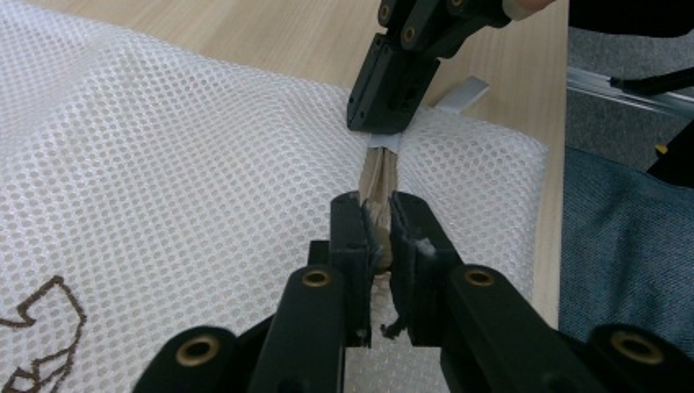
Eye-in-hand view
From where the picture was taken, the spot at pixel (234,361) is about 2.3 inches away.
In terms of distance to the camera, between the spot at pixel (423,298) and the spot at pixel (61,190) the larger belongs to the spot at pixel (61,190).
The spot at pixel (210,208) has a depth from the camera of 5.6 inches.
From the viewpoint of this photo, the spot at pixel (285,148) is 6.1 inches away.
